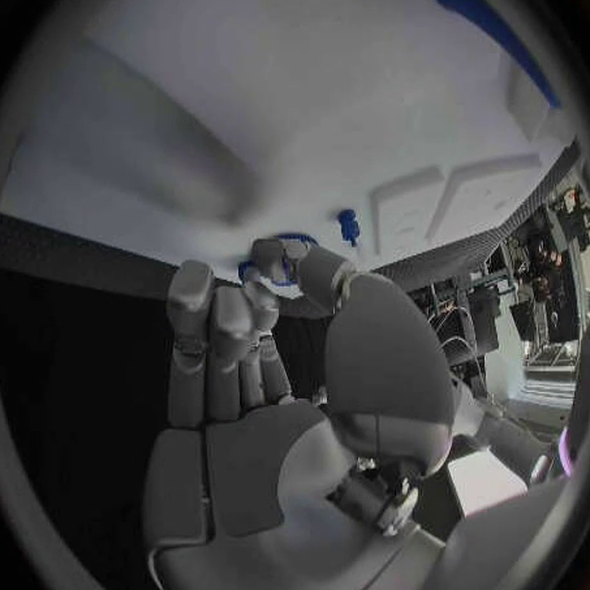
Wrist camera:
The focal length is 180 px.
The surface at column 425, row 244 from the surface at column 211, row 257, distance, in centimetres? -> 24.5
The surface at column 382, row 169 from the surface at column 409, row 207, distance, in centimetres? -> 4.1
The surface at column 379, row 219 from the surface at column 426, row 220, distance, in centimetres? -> 5.8
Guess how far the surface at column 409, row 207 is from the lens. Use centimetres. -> 10.9
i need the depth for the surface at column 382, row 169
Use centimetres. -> 8.7
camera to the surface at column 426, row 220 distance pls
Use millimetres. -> 132
